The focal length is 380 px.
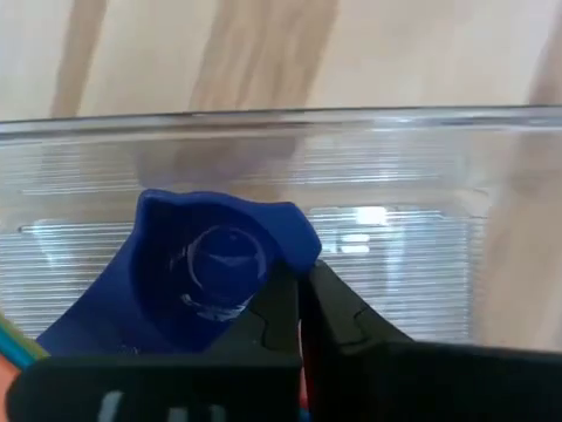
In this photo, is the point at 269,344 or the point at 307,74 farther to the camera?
the point at 307,74

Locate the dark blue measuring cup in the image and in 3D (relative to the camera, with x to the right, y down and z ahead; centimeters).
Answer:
[207,270], at (-2.5, 2.0, 12.9)

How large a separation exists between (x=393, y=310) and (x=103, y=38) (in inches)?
6.47

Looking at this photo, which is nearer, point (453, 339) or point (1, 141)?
point (1, 141)

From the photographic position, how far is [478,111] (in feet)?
0.54

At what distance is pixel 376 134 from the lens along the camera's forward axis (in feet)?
0.53

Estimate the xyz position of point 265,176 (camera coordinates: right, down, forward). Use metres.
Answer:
(-0.007, -0.014, 0.157)

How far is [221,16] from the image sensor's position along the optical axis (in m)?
0.15

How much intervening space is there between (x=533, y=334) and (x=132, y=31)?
21.1cm

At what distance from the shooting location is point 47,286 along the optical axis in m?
0.15

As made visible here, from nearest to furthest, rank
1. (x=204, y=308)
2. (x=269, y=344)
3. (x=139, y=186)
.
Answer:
(x=269, y=344)
(x=204, y=308)
(x=139, y=186)

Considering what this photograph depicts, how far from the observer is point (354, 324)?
0.07m

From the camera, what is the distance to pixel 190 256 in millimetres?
129

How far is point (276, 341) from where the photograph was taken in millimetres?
63

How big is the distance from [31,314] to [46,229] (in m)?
0.04

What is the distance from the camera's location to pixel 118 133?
5.94 inches

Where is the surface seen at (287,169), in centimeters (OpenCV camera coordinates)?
(0.2, -1.7, 15.8)

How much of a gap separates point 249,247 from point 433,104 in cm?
9.9
